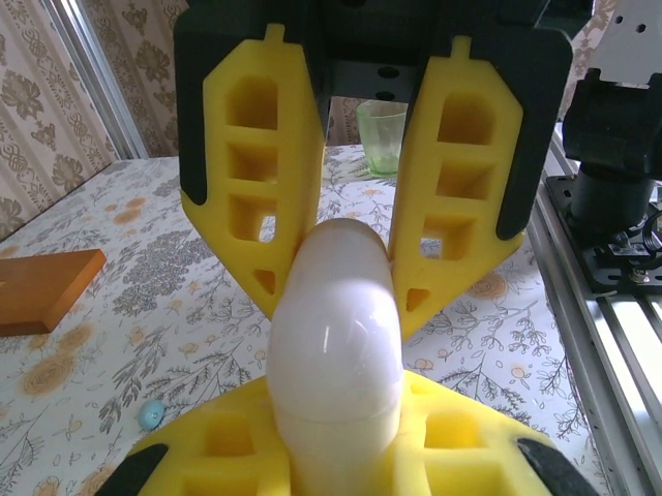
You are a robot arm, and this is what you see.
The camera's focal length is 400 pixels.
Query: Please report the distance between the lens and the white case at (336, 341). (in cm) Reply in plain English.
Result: The distance from the camera to the white case at (336, 341) is 5.8 cm.
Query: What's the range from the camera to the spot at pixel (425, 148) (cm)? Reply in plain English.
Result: The distance from the camera to the spot at pixel (425, 148) is 7.9 cm.
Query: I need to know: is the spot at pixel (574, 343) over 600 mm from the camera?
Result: No
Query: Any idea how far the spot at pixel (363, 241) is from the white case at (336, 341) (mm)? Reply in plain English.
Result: Measured in 3D, the distance from the spot at pixel (363, 241) to the white case at (336, 341) is 30 mm.
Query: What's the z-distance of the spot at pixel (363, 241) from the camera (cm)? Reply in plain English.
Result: From the lens, the spot at pixel (363, 241) is about 8.4 cm away.
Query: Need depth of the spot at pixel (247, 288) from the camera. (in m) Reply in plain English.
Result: The spot at pixel (247, 288) appears at a camera distance of 0.091 m.
